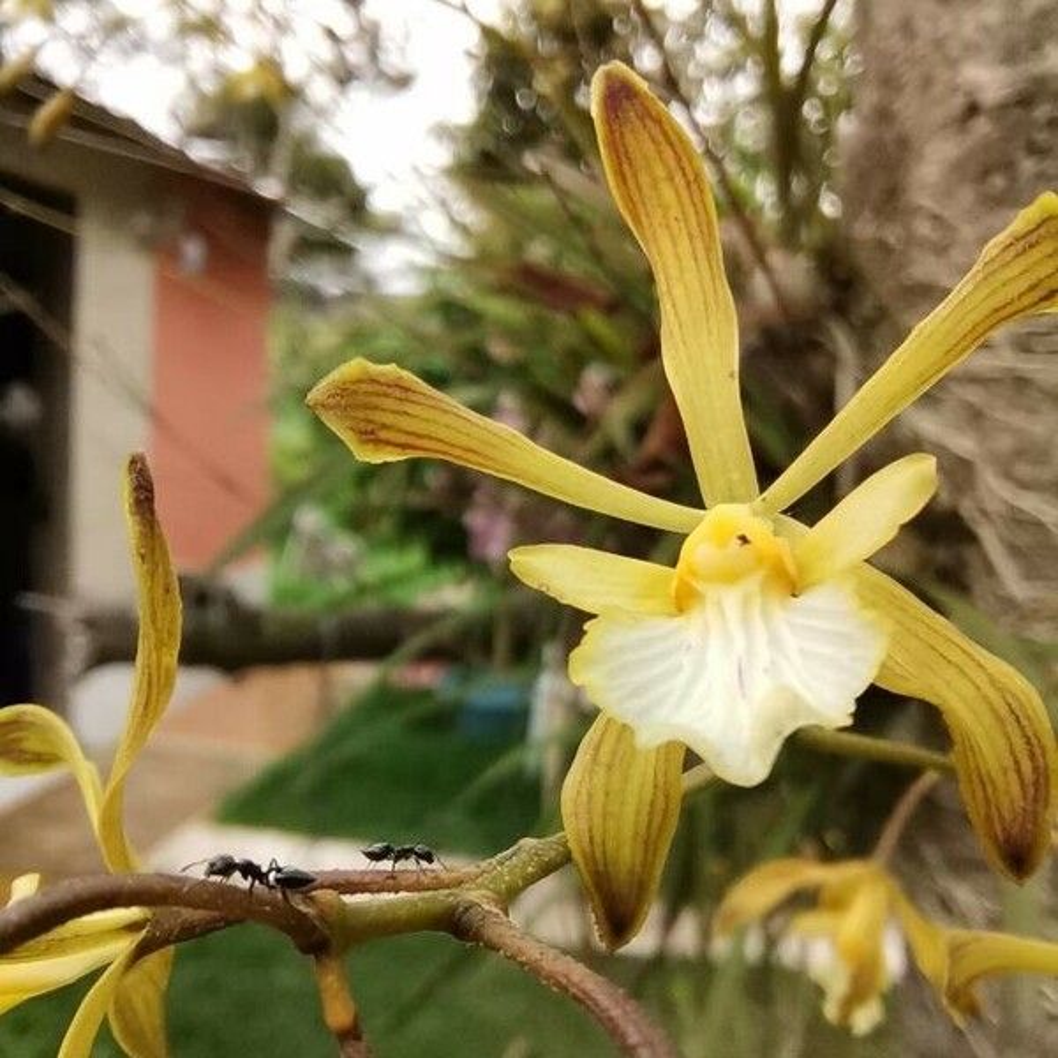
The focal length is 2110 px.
From the viewpoint of this photo, the striped petal seen at (x=679, y=274) is one hundred thirty-eight millimetres away.
Seen from the camera, the white orchid lip seen at (x=732, y=653) lies at a depth of one hundred twenty-four millimetres.
The z-distance from the camera to point (x=711, y=565) is one hundred twenty-eight millimetres.
From the viewpoint of this photo, the ant seen at (x=256, y=873) is one hundred fifteen millimetres away.
Point (x=813, y=616) lies at a distance from the striped petal seen at (x=679, y=274) of about twenty-seven millimetres.
